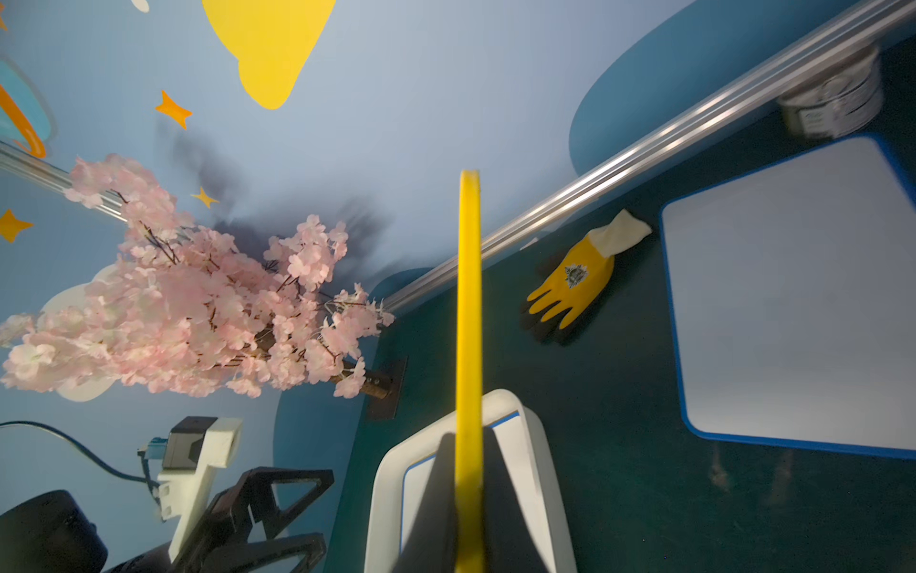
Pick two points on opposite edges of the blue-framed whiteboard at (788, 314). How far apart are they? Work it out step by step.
Physical span ≈ 31.0 cm
Edges: (788, 159), (788, 446)
Span in the image = 446 − 159 = 287 px
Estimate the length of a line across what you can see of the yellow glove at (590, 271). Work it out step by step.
Physical span ≈ 8.1 cm
Edges: (568, 251), (606, 285)
Span in the image = √((606 − 568)² + (285 − 251)²) = 51 px
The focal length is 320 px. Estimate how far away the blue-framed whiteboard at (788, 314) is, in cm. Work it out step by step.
Distance from the camera = focal length × physical span ÷ span in the image = 320 × 31.0 ÷ 287 = 34.6 cm
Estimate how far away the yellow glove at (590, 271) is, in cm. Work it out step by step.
Distance from the camera = focal length × physical span ÷ span in the image = 320 × 8.1 ÷ 51 = 50.8 cm
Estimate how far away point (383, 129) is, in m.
0.535
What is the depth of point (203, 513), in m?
0.265
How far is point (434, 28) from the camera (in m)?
0.417
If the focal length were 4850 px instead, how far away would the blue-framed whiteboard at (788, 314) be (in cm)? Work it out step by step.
Distance from the camera = focal length × physical span ÷ span in the image = 4850 × 31.0 ÷ 287 = 523.9 cm
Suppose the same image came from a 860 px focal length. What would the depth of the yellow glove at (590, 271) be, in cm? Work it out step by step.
Distance from the camera = focal length × physical span ÷ span in the image = 860 × 8.1 ÷ 51 = 136.6 cm
